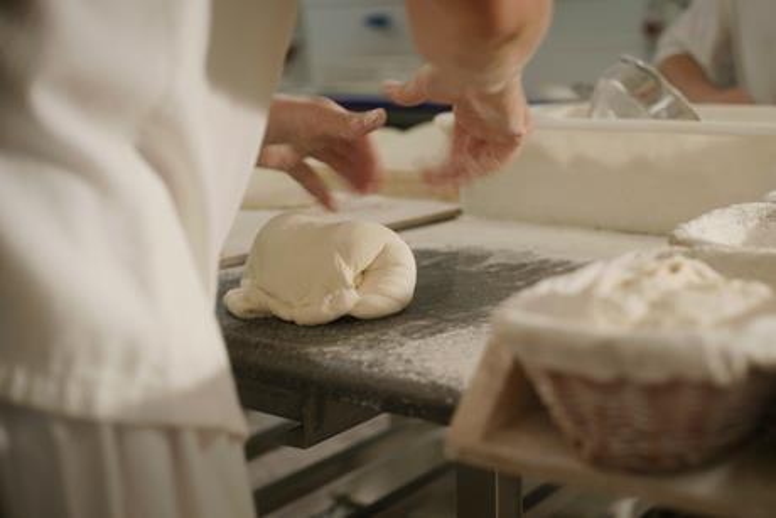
(1) Figure out the length of the ball of dough. Roughly is fine.
Solution: 0.2 m
